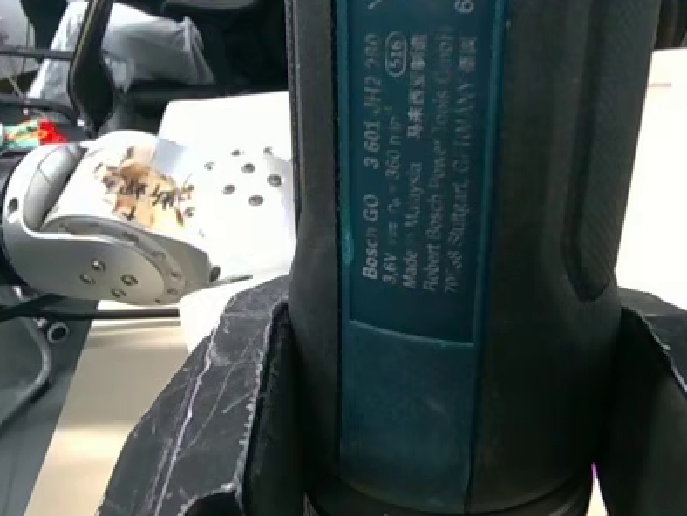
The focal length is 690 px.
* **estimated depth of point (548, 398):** 7.0 cm
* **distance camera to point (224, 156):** 25.0 cm
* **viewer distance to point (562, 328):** 6.6 cm
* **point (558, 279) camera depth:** 6.3 cm
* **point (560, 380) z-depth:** 6.9 cm
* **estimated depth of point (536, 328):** 6.5 cm
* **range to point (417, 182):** 6.0 cm
